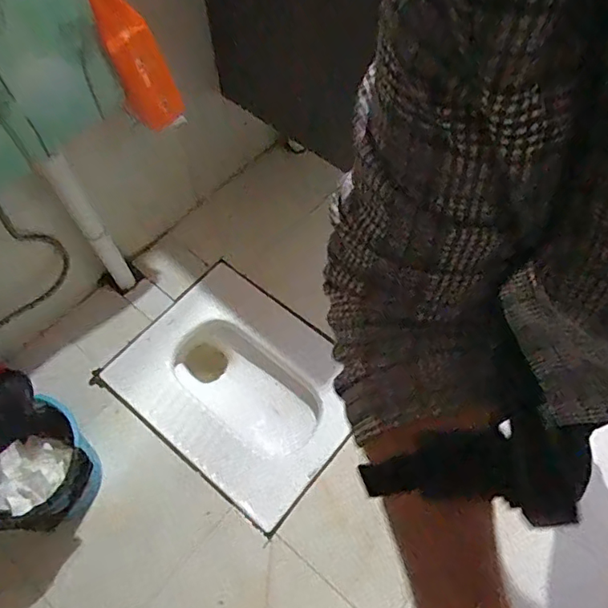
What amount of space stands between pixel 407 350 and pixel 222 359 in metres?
1.126

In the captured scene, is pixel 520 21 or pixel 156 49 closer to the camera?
pixel 520 21

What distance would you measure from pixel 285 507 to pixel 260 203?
0.838m

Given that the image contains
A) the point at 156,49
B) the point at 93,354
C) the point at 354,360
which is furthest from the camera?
the point at 93,354

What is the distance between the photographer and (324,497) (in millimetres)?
1168

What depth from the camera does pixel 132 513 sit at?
3.705 ft

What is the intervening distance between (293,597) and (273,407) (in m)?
0.430

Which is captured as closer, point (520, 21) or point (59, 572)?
point (520, 21)

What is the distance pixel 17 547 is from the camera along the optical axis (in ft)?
3.511

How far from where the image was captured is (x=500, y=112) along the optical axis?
179mm

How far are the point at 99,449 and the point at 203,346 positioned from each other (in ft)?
1.150

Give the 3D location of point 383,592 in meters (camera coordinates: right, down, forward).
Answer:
(0.169, 0.618, 1.099)

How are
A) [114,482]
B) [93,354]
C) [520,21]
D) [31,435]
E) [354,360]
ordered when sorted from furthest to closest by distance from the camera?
[93,354] → [114,482] → [31,435] → [354,360] → [520,21]

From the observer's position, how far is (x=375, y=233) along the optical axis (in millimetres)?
285

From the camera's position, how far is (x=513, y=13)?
15.4 centimetres

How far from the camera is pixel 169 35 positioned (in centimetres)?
97.3

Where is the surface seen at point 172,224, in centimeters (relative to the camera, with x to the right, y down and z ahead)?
(-34.0, -20.5, 133.0)

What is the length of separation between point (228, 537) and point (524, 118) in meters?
1.117

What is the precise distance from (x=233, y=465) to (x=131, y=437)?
0.260 m

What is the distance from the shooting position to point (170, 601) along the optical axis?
1054 millimetres

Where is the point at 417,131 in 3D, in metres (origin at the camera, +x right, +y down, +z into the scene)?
(0.050, -0.076, 0.226)

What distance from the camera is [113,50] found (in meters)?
0.811
